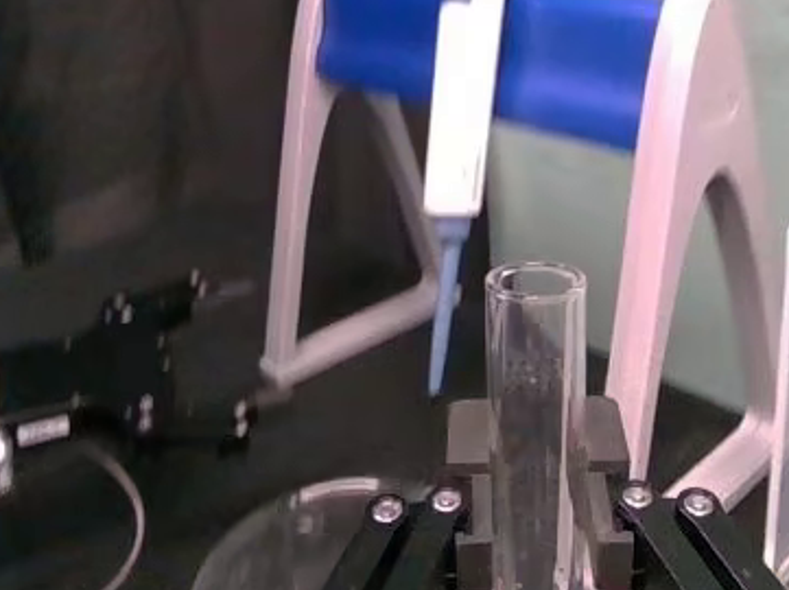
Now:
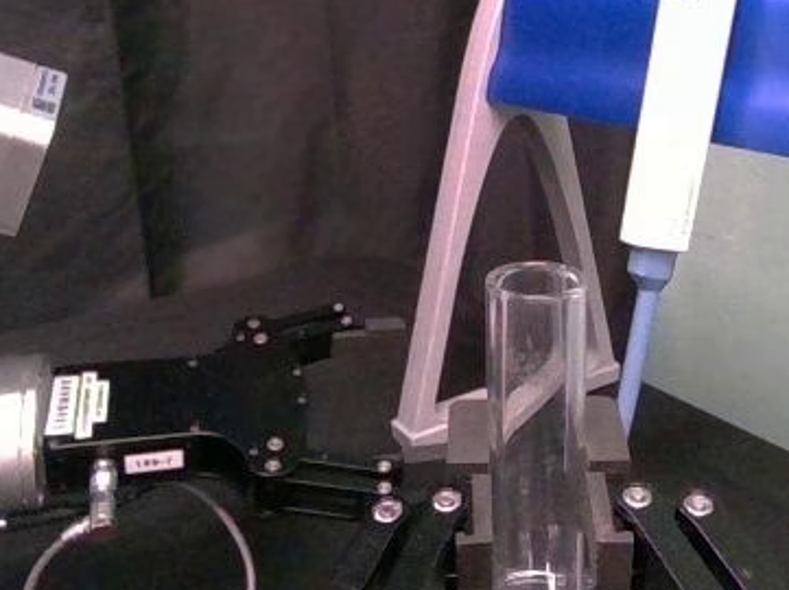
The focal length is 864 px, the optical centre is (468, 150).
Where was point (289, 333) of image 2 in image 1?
[151, 305]
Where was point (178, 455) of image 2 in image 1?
[63, 422]
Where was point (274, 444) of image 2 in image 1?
[145, 404]
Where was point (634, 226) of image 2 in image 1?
[433, 198]
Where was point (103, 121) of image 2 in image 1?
out of view
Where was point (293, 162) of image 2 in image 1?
[152, 121]
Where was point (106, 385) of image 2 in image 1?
out of view
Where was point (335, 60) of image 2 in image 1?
[182, 20]
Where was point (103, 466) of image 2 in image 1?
out of view
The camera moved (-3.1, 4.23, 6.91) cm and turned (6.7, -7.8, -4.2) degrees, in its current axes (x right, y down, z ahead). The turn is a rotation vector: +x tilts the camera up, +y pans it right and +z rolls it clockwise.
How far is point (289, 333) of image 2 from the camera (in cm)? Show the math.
Match in image 1: (151, 305)
Lens distortion: small
With the camera's turn undone = (151, 305) rotated by (-6.7, 7.8, 4.2) degrees = (259, 384)
Disparity in y = 384 - 333 = 51 px
Pixels from centre = 384 - 150 = 234 px
Depth = (focal length * move down - pixels from centre * move ahead) / disparity = (864 * 4.23 - 234 * 6.91) / 51 = (3654.72 - 1616.94) / 51 = 2037.78 / 51 = 40.0 cm
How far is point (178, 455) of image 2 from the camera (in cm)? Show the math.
Match in image 1: (63, 422)
Lens distortion: small
With the camera's turn undone = (63, 422) rotated by (-6.7, 7.8, 4.2) degrees = (163, 493)
Disparity in y = 493 - 455 = 38 px
Pixels from centre = 493 - 150 = 343 px
Depth = (focal length * move down - pixels from centre * move ahead) / disparity = (864 * 4.23 - 343 * 6.91) / 38 = (3654.72 - 2370.13) / 38 = 1284.59 / 38 = 33.8 cm
